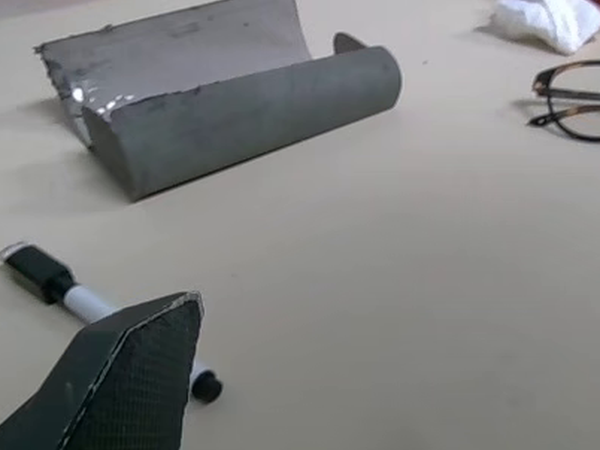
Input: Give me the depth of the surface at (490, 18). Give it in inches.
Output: 17.2
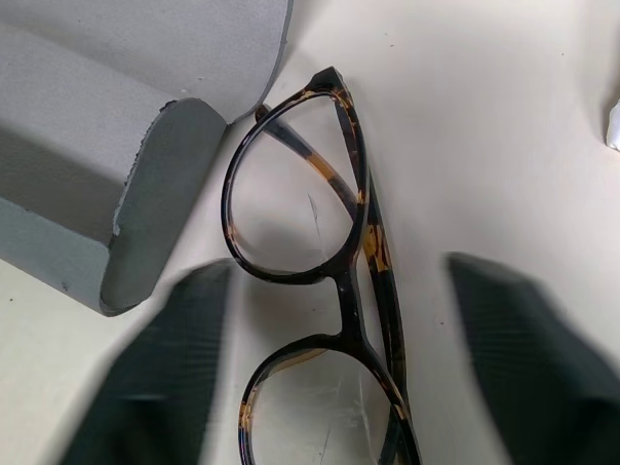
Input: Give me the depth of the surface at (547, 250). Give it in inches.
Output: 4.8
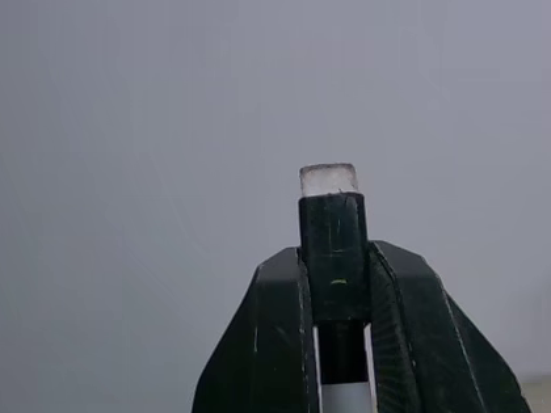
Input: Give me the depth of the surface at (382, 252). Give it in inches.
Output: 3.6
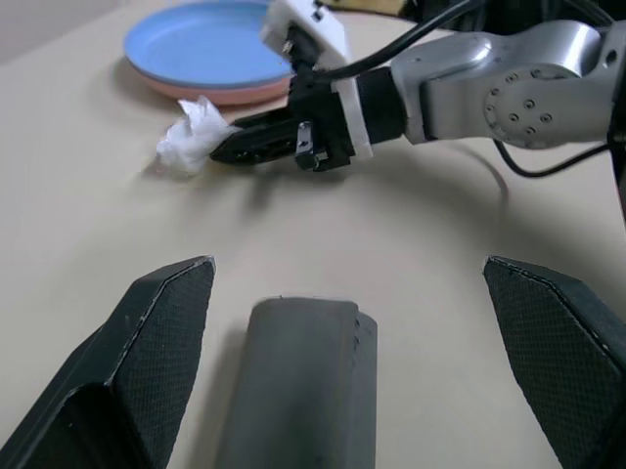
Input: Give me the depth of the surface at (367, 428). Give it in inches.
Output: 5.8
